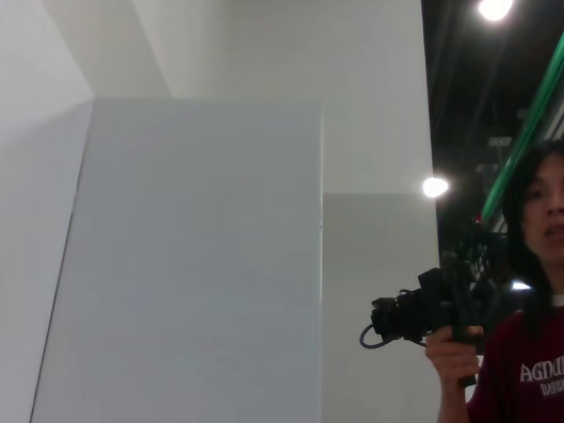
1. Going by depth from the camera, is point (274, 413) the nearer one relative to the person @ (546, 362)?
yes
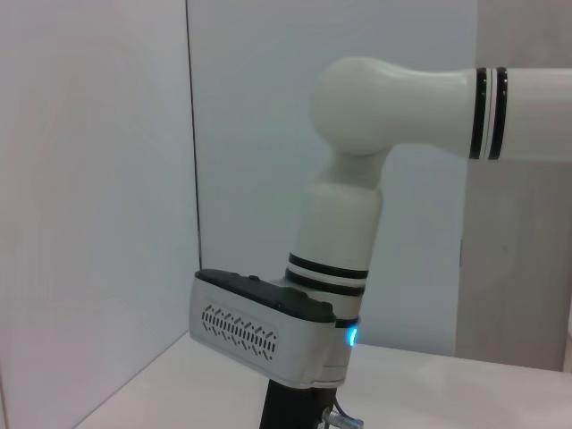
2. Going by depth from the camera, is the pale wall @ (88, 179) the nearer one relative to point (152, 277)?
yes
